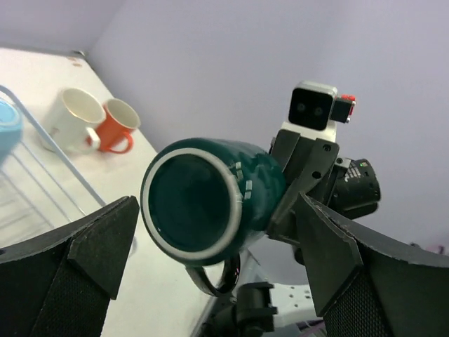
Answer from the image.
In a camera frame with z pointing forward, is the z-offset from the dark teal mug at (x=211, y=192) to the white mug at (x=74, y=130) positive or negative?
positive
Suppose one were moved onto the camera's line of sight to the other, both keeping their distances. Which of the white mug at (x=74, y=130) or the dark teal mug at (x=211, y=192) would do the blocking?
the dark teal mug
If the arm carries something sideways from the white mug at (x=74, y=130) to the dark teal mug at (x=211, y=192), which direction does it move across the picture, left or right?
right
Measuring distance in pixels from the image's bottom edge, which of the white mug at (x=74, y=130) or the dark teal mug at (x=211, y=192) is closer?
the dark teal mug
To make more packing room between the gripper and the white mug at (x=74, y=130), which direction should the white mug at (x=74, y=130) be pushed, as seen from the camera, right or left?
left
